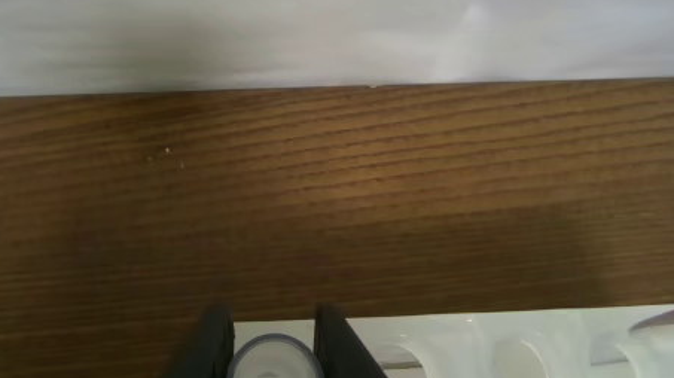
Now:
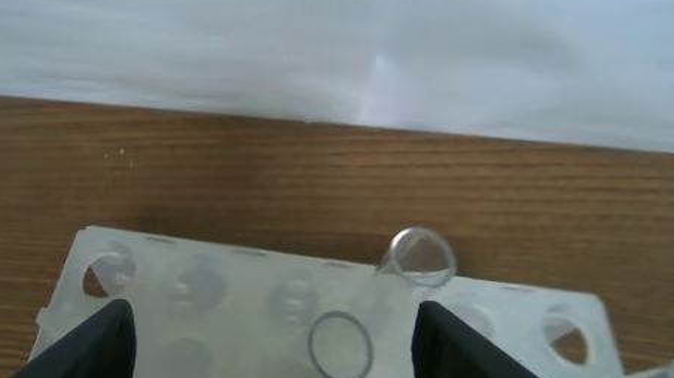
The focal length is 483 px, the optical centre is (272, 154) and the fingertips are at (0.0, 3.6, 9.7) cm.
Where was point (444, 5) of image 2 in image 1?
out of view
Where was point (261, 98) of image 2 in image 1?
[321, 66]
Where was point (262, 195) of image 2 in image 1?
[344, 182]
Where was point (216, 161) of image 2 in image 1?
[281, 147]
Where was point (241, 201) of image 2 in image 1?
[322, 193]
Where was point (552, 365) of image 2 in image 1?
out of view
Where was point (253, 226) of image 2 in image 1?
[343, 222]
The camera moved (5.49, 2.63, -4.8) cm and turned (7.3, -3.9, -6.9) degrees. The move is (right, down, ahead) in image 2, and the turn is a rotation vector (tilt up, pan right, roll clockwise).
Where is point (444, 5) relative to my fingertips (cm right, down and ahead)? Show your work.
Match in image 1: out of view, so can't triangulate
Estimated depth ≈ 24.7 cm
Right of the camera = (x - centre x) · depth / focal length = (444 - 272) · 24.7 / 483 = 8.8 cm
Down from the camera = (y - centre y) · depth / focal length = (5 - 154) · 24.7 / 483 = -7.6 cm
From the fingertips = (right, down, depth) - fingertips = (8.8, -7.6, 24.7) - (0.0, 3.6, 9.7) = (8.8, -11.2, 15.0) cm
Between the fingers? no
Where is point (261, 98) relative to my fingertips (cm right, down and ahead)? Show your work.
Match in image 1: (321, 66)
Lens distortion: small
With the camera's turn undone = (321, 66) rotated by (-7.3, 3.9, 6.9) degrees = (360, 136)
Parallax in x = 360 - 261 = 99 px
Pixels from centre = 360 - 272 = 88 px
Depth = (focal length · move right - pixels from centre · move ahead) / parallax = (483 · 5.49 - 88 · (-4.8)) / 99 = (2651.67 - (-422.4)) / 99 = 3074.07 / 99 = 31.1 cm
Right of the camera = (x - centre x) · depth / focal length = (261 - 272) · 31.1 / 483 = -0.7 cm
Down from the camera = (y - centre y) · depth / focal length = (98 - 154) · 31.1 / 483 = -3.6 cm
From the fingertips = (right, down, depth) - fingertips = (-0.7, -3.6, 31.1) - (0.0, 3.6, 9.7) = (-0.7, -7.2, 21.4) cm
Between the fingers? no
